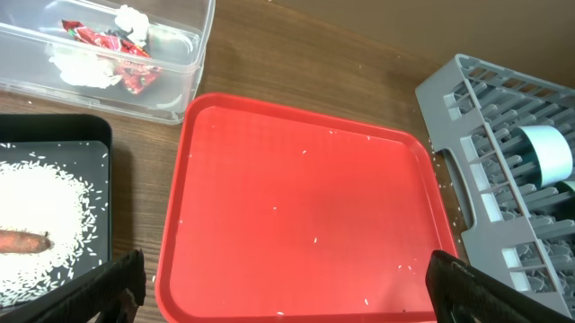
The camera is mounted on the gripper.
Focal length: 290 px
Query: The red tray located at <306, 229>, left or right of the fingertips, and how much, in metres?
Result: right by 0.024 m
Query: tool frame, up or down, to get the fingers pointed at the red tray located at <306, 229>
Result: down
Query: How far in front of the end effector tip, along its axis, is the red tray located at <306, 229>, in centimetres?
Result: around 23.4 cm
